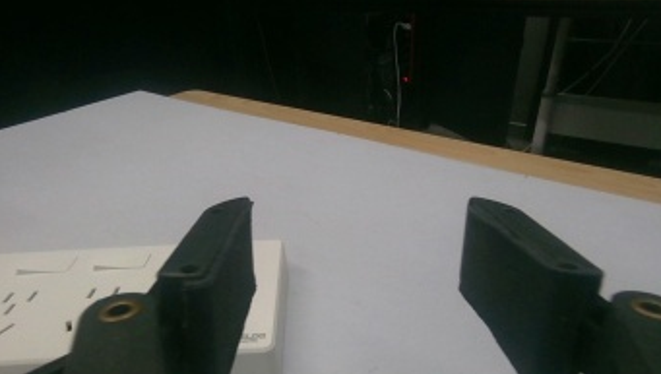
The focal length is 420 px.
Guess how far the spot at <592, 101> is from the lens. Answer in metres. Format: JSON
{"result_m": 1.483}
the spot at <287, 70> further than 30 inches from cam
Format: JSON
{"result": true}
